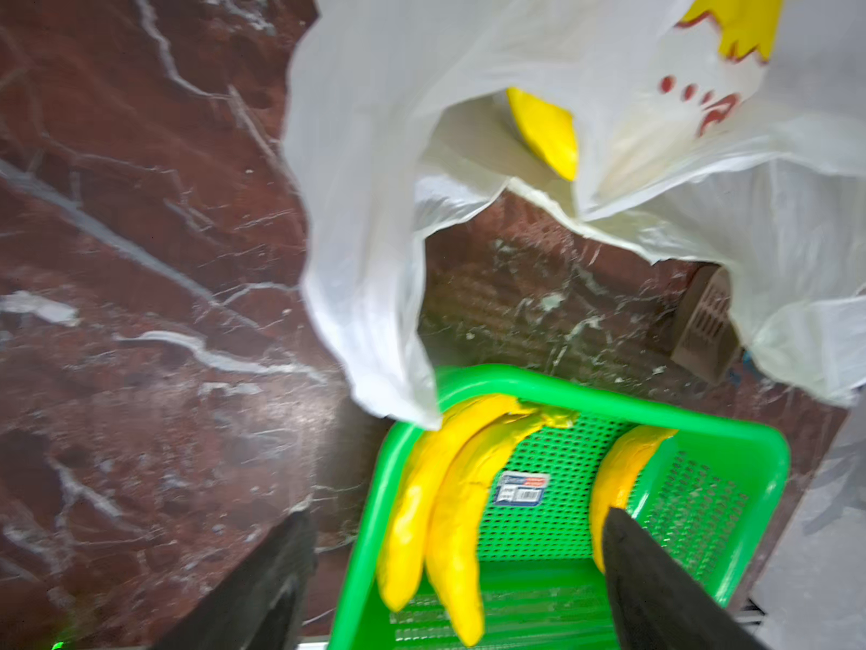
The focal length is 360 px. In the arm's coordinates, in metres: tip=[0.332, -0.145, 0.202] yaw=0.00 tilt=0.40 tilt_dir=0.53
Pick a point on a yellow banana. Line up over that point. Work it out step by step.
Yellow banana: at (452, 563)
Going straight down, the gripper lands at: (405, 414)
Offset right in the image ≈ 0.041 m
Offset up in the image ≈ -0.149 m
Image right, in the arm's axes = (cos(yaw), sin(yaw)) = (cos(0.00), sin(0.00)) = (1.000, 0.000)
Image up, in the arm's axes = (-sin(yaw), cos(yaw)) = (0.000, 1.000)
Move = offset right · image right + offset up · image up = 0.041 · (1.000, 0.000) + (-0.149) · (0.000, 1.000) = (0.041, -0.149) m
Target = tip + move = (0.332, -0.145) + (0.041, -0.149) = (0.373, -0.294) m
Length of the move = √(0.041² + (-0.149)²) = 0.155 m
Lined up already (within 0.02 m)? 0.155 ≥ 0.02, so no
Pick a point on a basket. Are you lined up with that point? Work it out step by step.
Basket: at (708, 488)
Going straight down, the gripper lands at: (405, 414)
Offset right in the image ≈ 0.321 m
Offset up in the image ≈ -0.177 m
Image right, in the arm's axes = (cos(yaw), sin(yaw)) = (cos(0.00), sin(0.00)) = (1.000, 0.000)
Image up, in the arm's axes = (-sin(yaw), cos(yaw)) = (0.000, 1.000)
Move = offset right · image right + offset up · image up = 0.321 · (1.000, 0.000) + (-0.177) · (0.000, 1.000) = (0.321, -0.177) m
Target = tip + move = (0.332, -0.145) + (0.321, -0.177) = (0.653, -0.322) m
Length of the move = √(0.321² + (-0.177)²) = 0.367 m
Lined up (within 0.02 m)? 0.367 ≥ 0.02, so no
